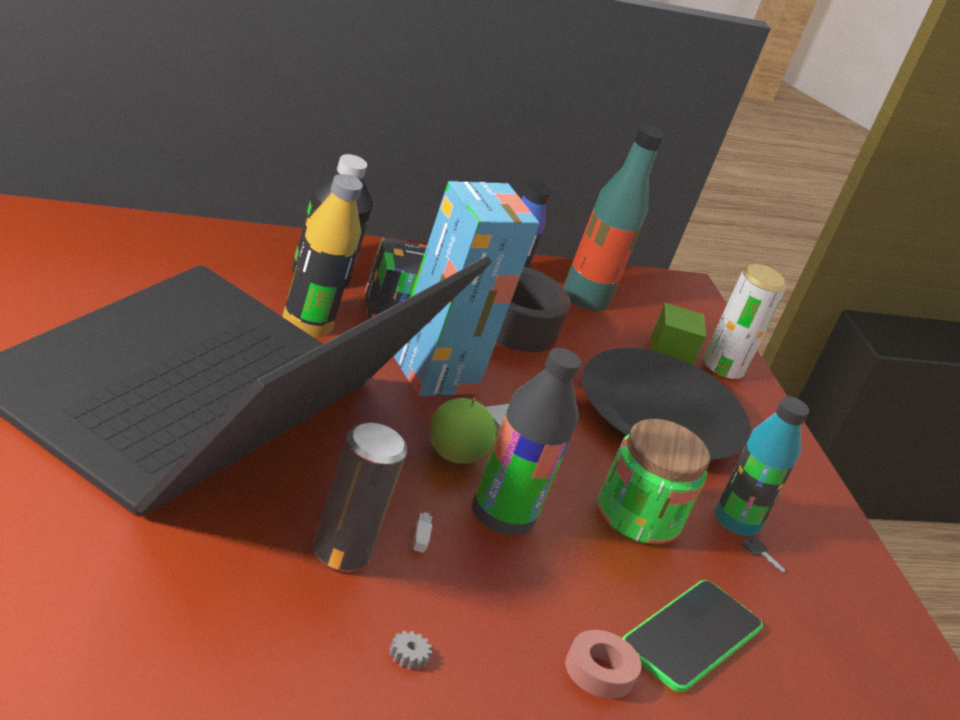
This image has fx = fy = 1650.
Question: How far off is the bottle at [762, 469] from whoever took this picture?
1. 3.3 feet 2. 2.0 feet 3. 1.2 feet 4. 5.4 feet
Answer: 4

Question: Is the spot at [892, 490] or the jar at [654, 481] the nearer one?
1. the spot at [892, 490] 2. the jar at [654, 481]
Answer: 2

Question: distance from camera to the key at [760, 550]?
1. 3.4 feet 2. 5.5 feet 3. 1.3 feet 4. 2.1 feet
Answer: 2

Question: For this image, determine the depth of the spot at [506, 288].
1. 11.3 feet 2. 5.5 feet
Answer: 2

